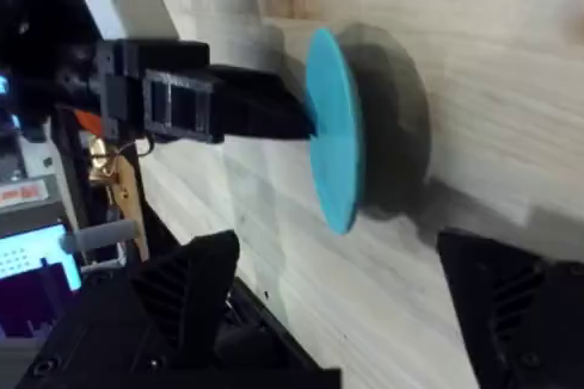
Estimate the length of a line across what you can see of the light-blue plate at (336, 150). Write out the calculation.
Physical size ~ 10.6 cm
Opposite edges: (328, 31), (342, 233)
Size in the image = sqrt((342 - 328)**2 + (233 - 31)**2) = 202 px
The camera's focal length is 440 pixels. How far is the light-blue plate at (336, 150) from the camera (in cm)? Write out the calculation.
Depth = focal length * physical size / size in the image = 440 * 10.6 / 202 = 23.1 cm
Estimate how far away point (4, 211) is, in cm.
259.1
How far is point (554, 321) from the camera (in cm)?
15.7
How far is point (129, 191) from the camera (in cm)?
133.2
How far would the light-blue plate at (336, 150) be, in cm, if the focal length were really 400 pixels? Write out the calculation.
Depth = focal length * physical size / size in the image = 400 * 10.6 / 202 = 21.0 cm
